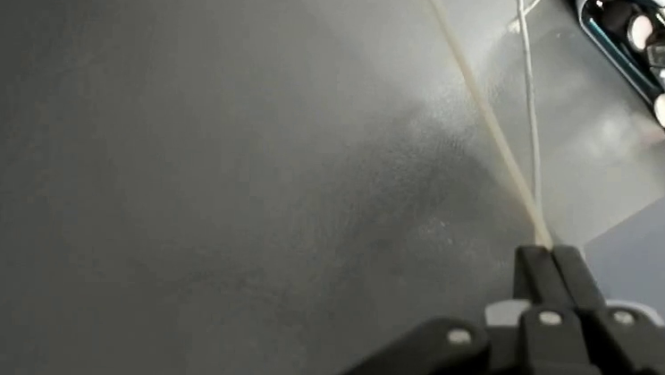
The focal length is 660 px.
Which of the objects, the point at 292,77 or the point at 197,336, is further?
the point at 292,77

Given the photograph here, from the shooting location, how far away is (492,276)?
0.30 meters

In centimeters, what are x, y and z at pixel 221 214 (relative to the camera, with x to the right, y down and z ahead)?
(-3.5, 0.9, 21.6)

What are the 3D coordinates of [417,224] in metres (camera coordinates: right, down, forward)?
(0.038, 0.016, 0.287)

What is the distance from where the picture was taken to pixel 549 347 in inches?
4.38

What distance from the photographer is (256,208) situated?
227 millimetres

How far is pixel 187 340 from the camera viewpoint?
7.18 inches

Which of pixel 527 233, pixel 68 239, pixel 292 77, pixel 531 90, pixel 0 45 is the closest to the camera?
pixel 68 239

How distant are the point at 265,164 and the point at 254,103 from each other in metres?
0.03

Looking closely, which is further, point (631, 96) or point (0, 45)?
point (631, 96)

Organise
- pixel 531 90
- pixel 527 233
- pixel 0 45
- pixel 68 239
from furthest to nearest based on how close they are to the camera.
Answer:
pixel 531 90, pixel 527 233, pixel 0 45, pixel 68 239

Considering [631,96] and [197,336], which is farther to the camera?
[631,96]

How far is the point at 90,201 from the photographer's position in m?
0.19

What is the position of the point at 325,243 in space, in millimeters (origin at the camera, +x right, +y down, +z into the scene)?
(-2, 21, 240)

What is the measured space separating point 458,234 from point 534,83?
9.92 inches

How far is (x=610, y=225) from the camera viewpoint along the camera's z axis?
1.486ft

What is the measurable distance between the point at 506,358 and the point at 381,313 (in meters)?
0.12

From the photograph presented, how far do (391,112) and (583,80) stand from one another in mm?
382

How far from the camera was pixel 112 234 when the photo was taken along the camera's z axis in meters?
0.19

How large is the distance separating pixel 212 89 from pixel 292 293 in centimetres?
8.1

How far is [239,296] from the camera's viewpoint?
7.95 inches

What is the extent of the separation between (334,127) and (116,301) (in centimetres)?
13.4

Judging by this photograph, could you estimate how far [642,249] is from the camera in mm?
299
